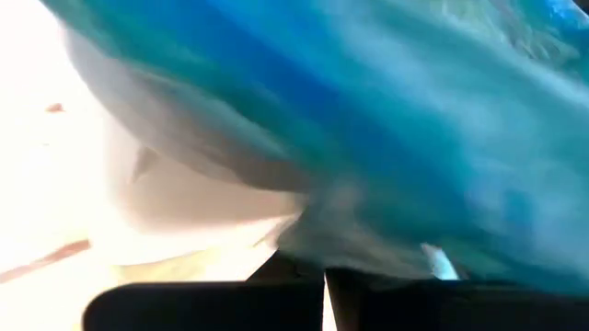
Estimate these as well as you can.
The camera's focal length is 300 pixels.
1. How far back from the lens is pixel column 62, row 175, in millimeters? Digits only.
265
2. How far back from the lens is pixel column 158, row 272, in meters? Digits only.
0.282
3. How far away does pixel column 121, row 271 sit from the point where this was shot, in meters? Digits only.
0.265
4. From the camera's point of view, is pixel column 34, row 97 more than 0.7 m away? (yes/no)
No
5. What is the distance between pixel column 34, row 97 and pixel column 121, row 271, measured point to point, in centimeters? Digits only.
18.1
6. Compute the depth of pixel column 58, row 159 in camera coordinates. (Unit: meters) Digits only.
0.268
